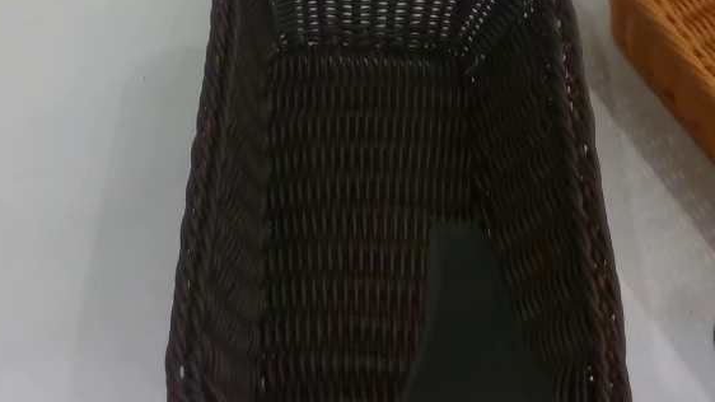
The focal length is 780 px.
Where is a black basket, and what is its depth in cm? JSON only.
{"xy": [383, 111], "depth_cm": 52.4}
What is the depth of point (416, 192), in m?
0.496
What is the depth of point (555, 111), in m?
0.435
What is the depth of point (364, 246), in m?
0.477
